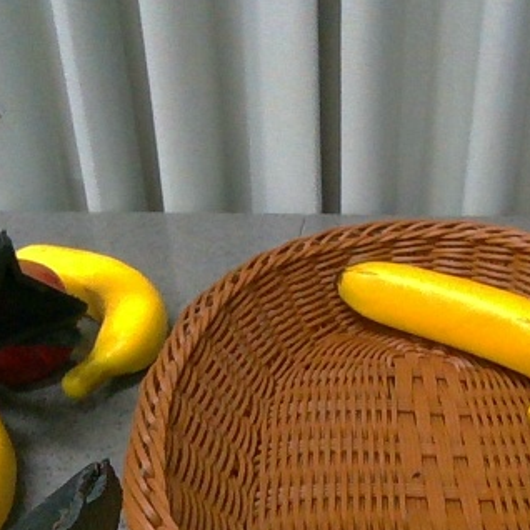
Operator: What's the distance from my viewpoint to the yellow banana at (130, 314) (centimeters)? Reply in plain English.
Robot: In camera coordinates, the yellow banana at (130, 314) has a depth of 39.2 centimeters.
